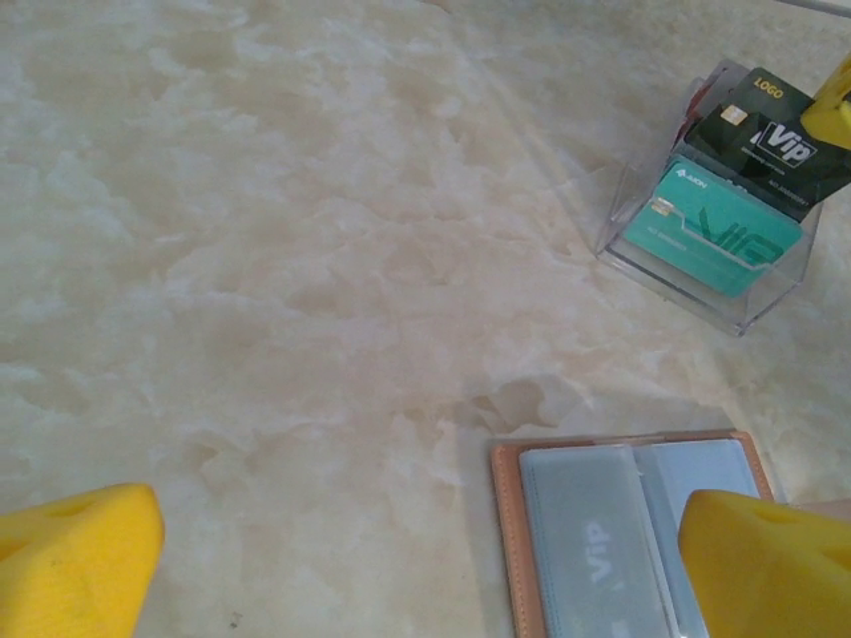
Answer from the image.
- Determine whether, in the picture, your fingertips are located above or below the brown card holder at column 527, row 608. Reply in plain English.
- The fingertips appear above the brown card holder at column 527, row 608 in the picture.
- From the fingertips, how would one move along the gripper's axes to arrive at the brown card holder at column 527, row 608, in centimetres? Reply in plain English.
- Approximately 4.6 cm to the right, 13.6 cm down and 7.8 cm forward.
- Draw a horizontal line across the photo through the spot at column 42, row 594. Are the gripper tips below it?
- No.
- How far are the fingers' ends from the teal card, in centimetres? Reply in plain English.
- It's 29.0 cm.
